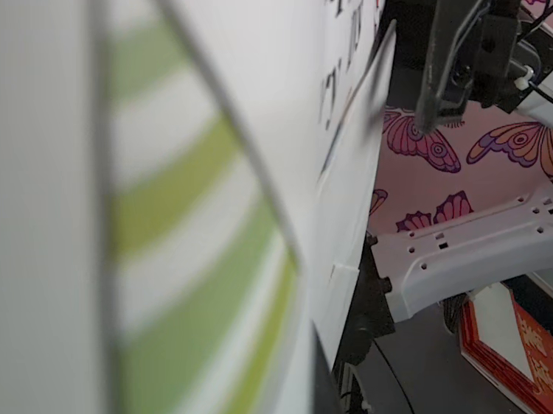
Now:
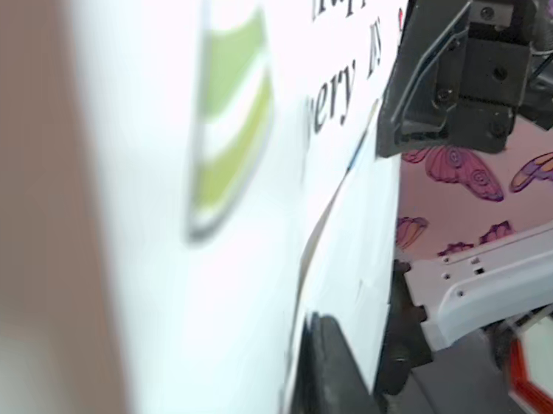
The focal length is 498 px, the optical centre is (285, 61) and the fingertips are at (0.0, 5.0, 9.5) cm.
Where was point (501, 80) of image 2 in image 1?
[488, 52]
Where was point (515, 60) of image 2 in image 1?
[504, 32]
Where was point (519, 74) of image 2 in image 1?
[506, 46]
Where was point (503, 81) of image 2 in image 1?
[491, 53]
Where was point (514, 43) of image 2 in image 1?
[502, 15]
